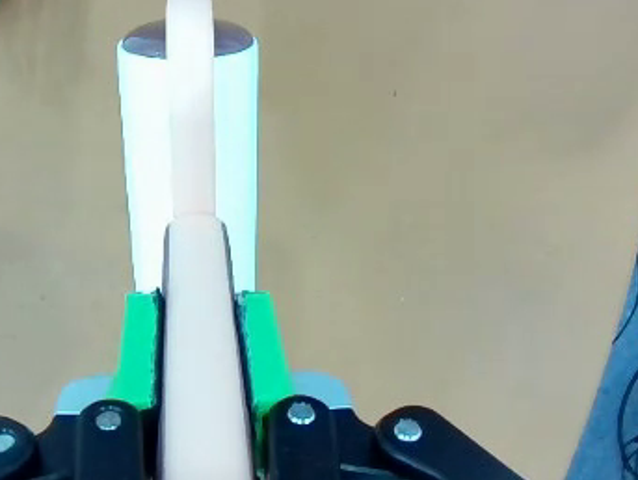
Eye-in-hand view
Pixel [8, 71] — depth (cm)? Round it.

approximately 36 centimetres

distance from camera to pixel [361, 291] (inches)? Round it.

approximately 17 inches

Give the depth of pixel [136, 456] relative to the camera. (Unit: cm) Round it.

approximately 10 centimetres

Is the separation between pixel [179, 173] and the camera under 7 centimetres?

no

